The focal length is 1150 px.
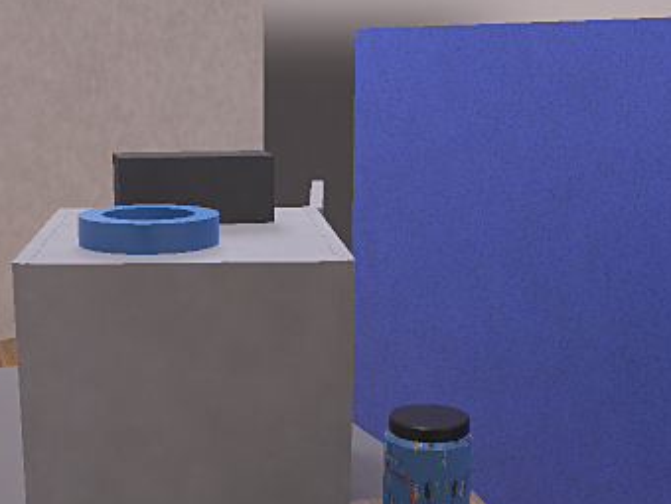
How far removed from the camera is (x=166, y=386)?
0.87 meters

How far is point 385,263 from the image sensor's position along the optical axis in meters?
1.88

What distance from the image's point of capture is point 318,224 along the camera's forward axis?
1057 mm

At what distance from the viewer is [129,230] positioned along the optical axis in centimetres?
88.8

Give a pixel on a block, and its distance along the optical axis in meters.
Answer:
(200, 182), 1.042 meters

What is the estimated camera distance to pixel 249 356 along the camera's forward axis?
877mm

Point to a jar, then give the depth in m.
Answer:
[427,491], 1.036 m

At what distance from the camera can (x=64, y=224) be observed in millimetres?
1045
